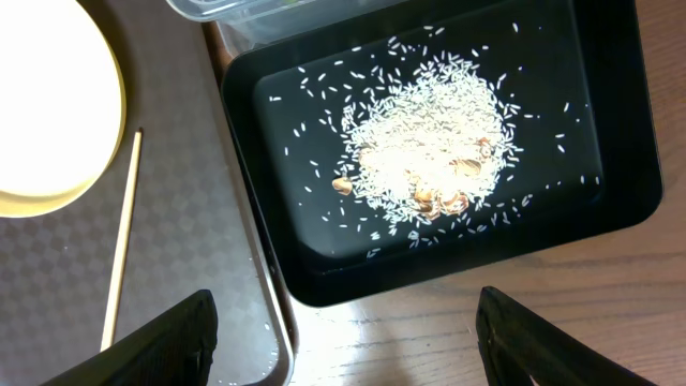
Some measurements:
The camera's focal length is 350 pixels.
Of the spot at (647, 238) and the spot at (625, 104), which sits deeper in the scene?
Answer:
the spot at (647, 238)
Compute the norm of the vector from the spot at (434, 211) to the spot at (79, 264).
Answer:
0.31 m
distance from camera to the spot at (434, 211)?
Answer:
0.28 m
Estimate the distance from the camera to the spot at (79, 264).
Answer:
0.30 m
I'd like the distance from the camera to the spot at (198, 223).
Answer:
0.29 m
